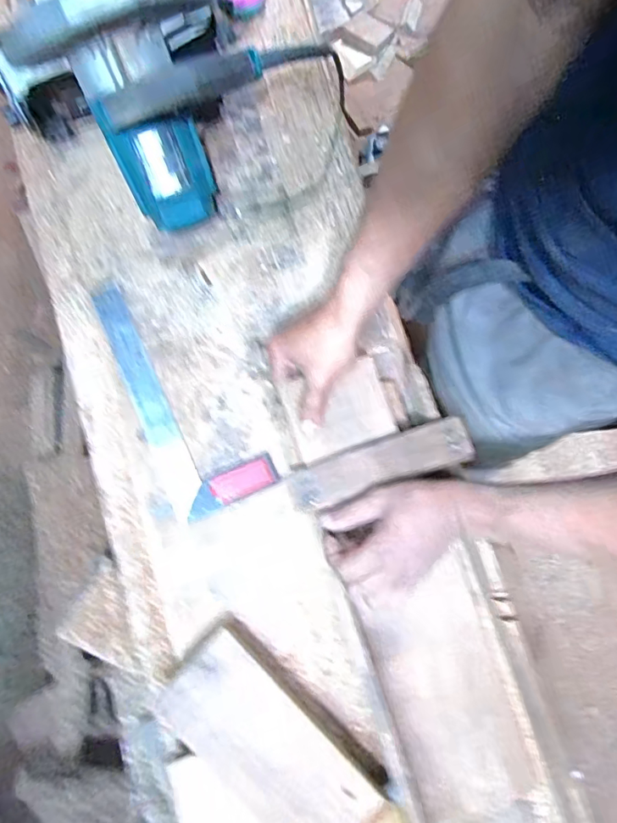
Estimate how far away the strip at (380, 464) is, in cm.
50.5
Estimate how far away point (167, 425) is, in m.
0.59
